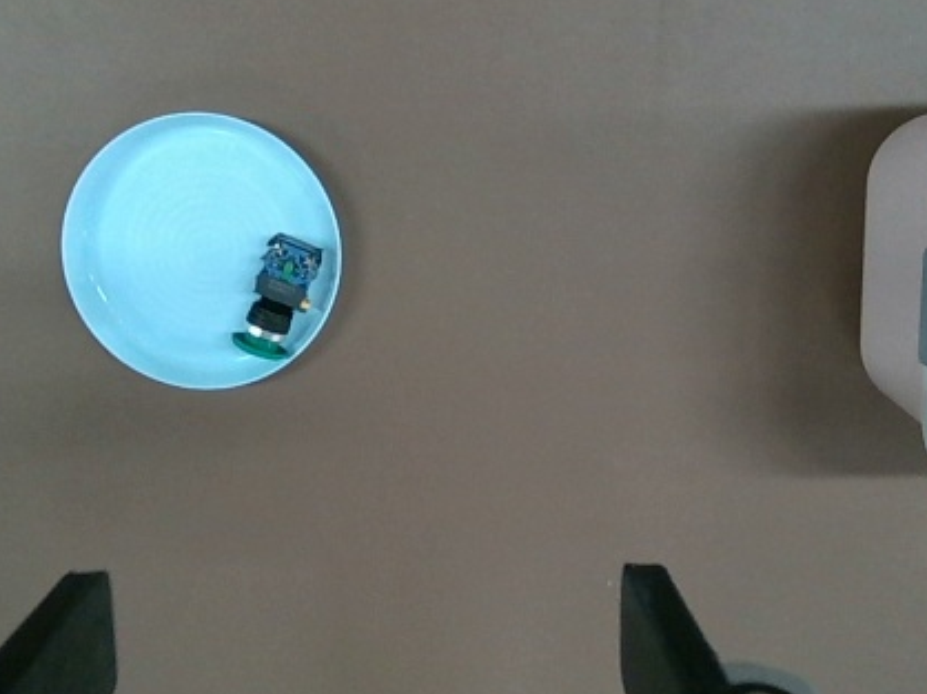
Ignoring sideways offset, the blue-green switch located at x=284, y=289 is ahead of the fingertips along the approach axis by 39.3 cm.
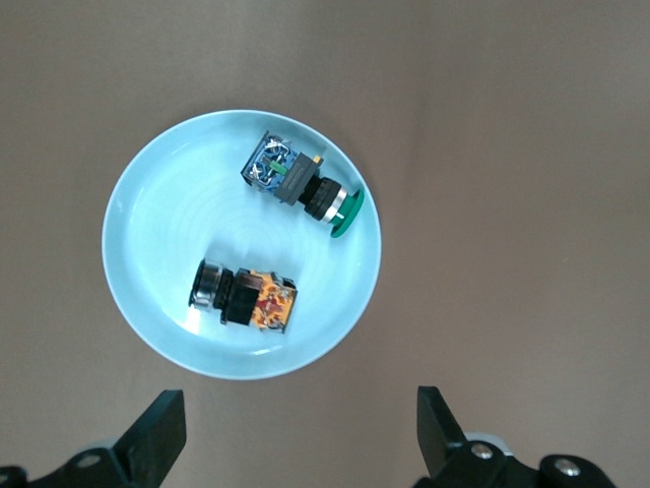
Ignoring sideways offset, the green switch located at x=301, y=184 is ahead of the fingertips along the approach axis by 9.8 cm.
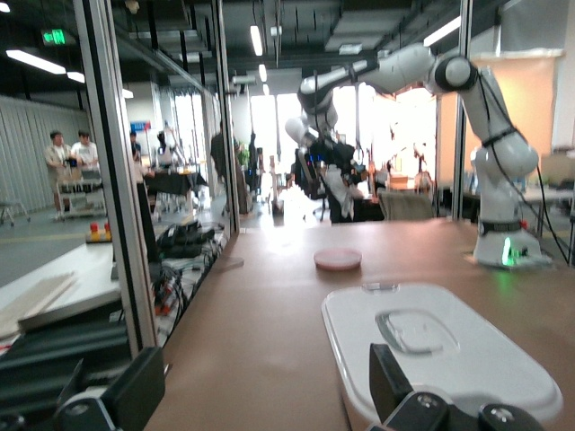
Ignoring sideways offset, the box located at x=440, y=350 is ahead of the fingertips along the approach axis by 27.9 cm.
